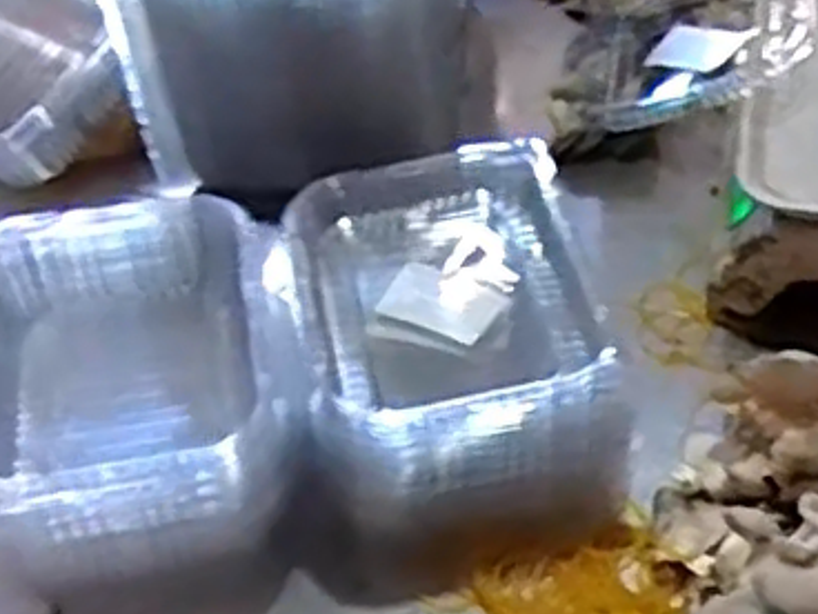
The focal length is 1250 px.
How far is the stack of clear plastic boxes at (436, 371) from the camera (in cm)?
68.2
